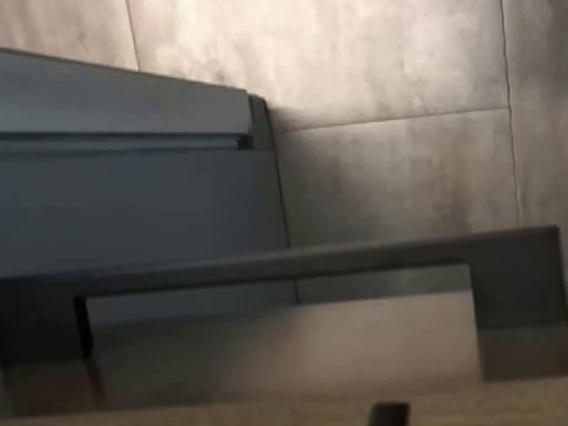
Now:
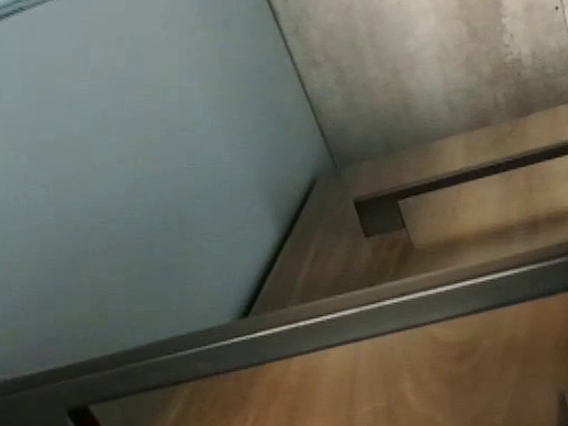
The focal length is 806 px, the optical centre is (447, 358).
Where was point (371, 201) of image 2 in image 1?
hidden
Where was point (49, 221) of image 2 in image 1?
hidden
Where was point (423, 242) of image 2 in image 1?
hidden
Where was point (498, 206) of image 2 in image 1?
hidden
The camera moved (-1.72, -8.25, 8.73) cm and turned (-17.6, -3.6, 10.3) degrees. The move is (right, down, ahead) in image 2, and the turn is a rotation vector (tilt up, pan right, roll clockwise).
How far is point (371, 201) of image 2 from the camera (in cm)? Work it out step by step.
In image 1: hidden, so can't triangulate
Estimated depth ≈ 67.6 cm
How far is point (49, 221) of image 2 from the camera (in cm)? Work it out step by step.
In image 1: hidden, so can't triangulate
Estimated depth ≈ 44.0 cm
